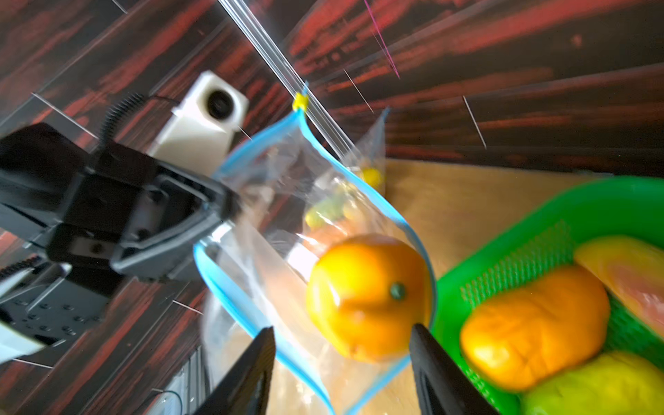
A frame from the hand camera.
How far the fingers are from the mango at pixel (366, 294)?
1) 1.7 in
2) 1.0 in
2
